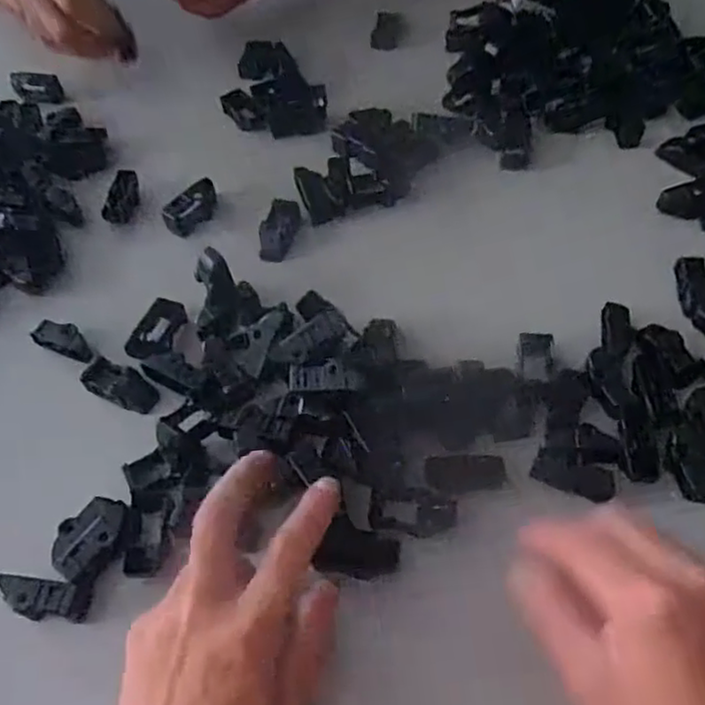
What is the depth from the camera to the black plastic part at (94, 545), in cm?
39.3
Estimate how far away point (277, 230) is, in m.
0.525
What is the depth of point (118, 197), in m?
0.550
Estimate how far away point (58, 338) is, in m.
0.475
